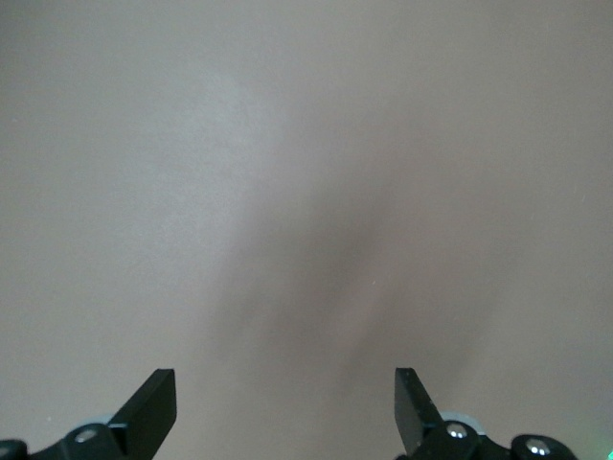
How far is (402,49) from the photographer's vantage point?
37.7 centimetres

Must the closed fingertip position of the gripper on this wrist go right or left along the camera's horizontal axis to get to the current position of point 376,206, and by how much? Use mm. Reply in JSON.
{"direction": "right", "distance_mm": 81}

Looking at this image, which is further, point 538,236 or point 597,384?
point 597,384

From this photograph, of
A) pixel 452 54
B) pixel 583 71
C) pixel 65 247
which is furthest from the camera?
pixel 583 71

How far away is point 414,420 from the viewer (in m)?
0.120

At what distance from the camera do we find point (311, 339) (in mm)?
395

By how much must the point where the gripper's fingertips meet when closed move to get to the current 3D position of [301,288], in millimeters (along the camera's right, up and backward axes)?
(2, 5, -223)

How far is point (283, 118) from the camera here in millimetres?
365

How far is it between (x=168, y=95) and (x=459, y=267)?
1.148 ft

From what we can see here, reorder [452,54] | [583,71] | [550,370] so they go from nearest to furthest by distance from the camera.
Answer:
[452,54] → [583,71] → [550,370]

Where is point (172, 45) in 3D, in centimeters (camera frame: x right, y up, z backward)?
(-12.7, 17.5, -34.2)

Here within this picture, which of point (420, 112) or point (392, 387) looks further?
point (392, 387)

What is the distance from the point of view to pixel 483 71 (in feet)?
1.290

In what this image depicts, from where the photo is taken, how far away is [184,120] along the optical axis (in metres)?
0.351

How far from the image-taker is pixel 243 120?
1.180 feet

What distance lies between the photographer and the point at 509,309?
42.9 centimetres

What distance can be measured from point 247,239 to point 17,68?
0.820 feet

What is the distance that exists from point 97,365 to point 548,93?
55.5 cm

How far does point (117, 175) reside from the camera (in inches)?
13.64

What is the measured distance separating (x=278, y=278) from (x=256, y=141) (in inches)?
5.47

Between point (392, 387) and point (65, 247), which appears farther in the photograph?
point (392, 387)

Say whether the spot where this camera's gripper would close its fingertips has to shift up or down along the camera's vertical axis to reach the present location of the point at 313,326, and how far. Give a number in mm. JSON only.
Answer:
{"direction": "down", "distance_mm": 35}

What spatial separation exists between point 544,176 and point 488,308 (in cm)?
16.2

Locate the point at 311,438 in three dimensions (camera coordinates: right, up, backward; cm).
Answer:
(0.3, -22.5, -40.7)

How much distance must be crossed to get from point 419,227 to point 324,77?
0.605 feet

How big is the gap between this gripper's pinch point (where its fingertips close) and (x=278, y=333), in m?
0.229

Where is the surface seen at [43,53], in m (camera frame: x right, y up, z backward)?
(-0.235, 0.160, -0.325)
